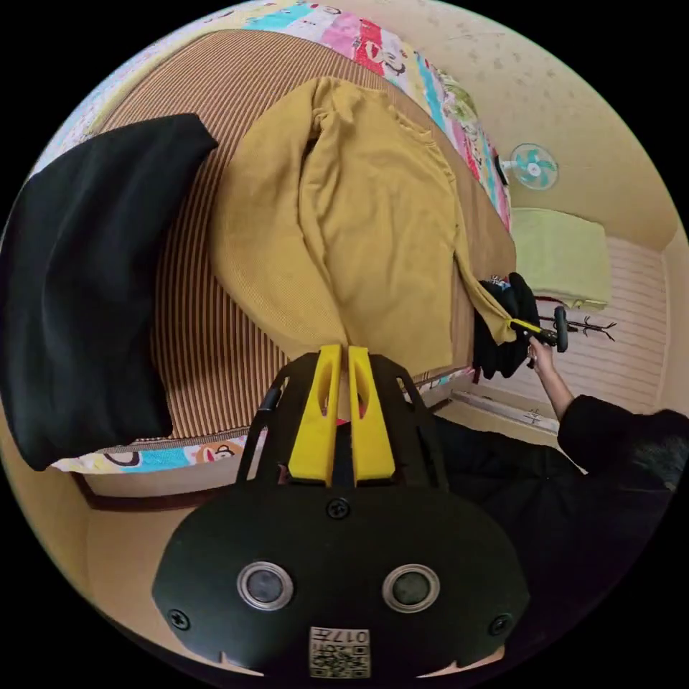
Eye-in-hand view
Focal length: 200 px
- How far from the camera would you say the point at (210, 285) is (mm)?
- About 195 mm.
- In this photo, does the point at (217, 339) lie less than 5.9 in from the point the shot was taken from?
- No.
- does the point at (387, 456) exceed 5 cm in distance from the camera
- Yes.
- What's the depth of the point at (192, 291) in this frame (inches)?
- About 7.3 in.
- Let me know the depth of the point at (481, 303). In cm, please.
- About 58.1 cm.
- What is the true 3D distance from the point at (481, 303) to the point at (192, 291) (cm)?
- About 74.7 cm.
